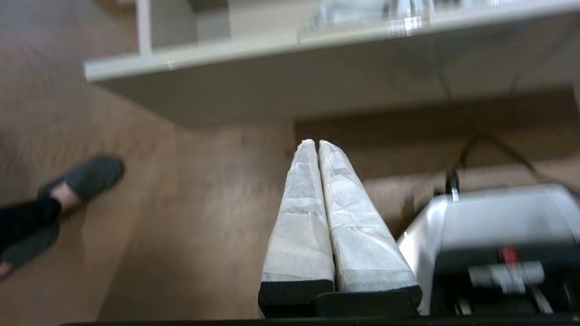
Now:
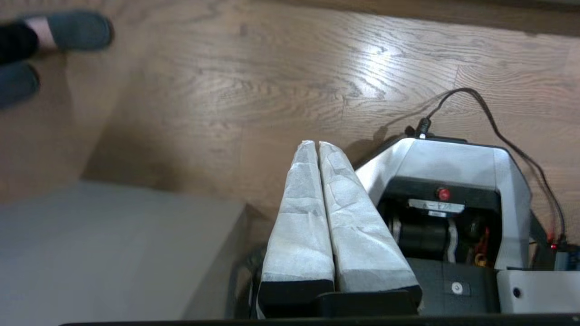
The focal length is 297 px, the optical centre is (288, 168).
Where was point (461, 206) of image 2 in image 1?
[538, 266]
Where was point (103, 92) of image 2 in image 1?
[118, 227]
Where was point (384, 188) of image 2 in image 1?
[433, 264]
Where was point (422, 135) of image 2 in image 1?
[454, 191]
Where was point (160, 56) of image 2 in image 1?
[169, 180]
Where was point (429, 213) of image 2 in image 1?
[503, 288]
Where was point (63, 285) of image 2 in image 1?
out of view
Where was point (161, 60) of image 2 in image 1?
[171, 184]
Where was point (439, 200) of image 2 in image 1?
[507, 265]
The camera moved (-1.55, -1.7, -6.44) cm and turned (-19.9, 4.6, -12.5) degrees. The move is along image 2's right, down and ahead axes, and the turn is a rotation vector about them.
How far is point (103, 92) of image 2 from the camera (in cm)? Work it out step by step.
Same point in image 1: (118, 227)
Lens distortion: small
Corrected for the turn = (118, 227) rotated by (19.9, -4.6, 12.5) degrees = (84, 80)
Shift in x = 84 − 103 = -19 px
Pixels from centre = 84 − 288 = -204 px
Depth = (focal length × move right − pixels from centre × move ahead) / shift = (297 × (-1.55) − (-204) × (-6.44)) / (-19) = (-460.35 − 1313.76) / (-19) = -1774.11 / (-19) = 93.4 cm
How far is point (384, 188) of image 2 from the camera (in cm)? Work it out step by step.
Same point in image 1: (433, 264)
Lens distortion: small
Corrected for the turn = (433, 264) rotated by (19.9, -4.6, 12.5) degrees = (386, 181)
Shift in y = 181 − 188 = -7 px, too small to triangulate
Depth ≈ 69.6 cm
